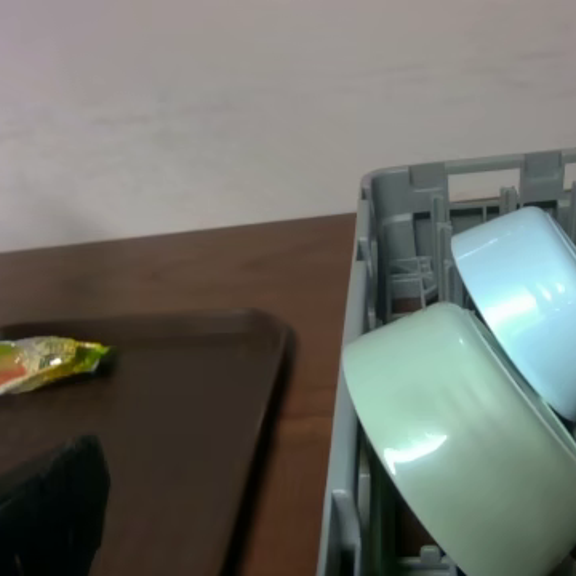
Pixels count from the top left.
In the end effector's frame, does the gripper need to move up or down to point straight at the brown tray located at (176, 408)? down
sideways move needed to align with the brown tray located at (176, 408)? left: 123 millimetres
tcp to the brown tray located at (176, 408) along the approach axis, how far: 219 millimetres
